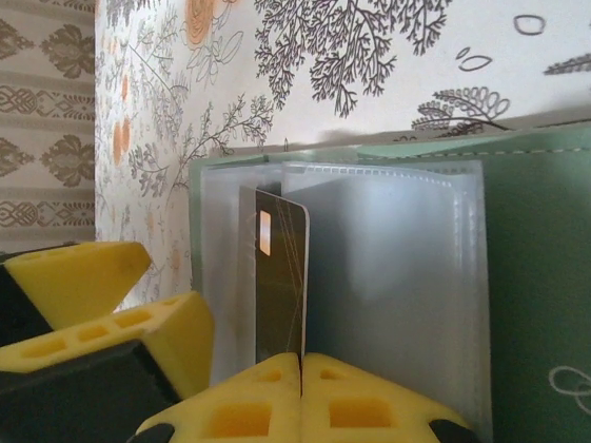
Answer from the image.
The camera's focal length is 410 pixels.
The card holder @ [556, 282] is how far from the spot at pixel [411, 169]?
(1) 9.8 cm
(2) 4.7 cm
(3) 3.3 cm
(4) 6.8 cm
3

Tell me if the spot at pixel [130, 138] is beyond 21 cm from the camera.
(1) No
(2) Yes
2

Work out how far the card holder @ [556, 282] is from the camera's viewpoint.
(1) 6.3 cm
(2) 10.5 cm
1

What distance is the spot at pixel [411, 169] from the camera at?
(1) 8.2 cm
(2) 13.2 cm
1

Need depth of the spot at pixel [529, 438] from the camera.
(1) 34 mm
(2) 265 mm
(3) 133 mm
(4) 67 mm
4

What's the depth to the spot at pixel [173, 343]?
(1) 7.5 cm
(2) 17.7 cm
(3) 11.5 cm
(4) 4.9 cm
3

